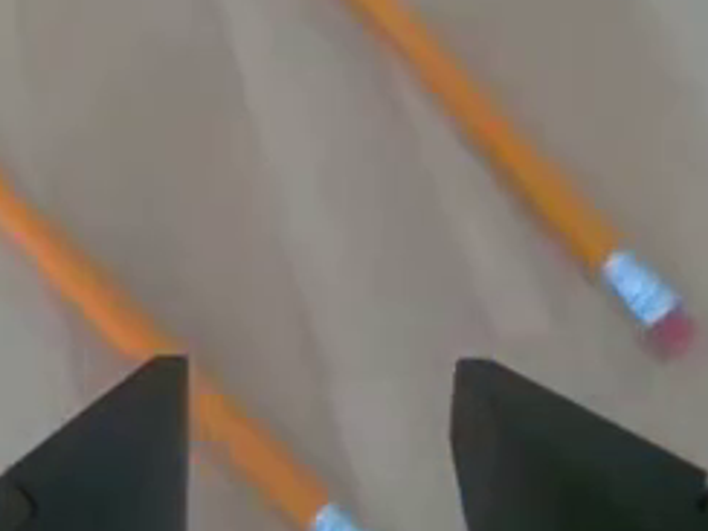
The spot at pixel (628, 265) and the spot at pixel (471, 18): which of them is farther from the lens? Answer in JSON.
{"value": "spot at pixel (471, 18)"}
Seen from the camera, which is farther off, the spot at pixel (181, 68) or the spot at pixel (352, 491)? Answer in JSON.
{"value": "spot at pixel (181, 68)"}
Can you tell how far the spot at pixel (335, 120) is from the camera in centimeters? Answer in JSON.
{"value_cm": 22}
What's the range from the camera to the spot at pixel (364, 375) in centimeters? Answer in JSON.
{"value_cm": 19}
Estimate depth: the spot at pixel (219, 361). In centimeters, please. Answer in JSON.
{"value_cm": 19}
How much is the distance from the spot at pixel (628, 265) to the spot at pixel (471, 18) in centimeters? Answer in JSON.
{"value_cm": 7}
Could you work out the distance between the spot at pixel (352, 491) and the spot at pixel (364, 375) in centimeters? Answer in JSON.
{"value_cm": 2}
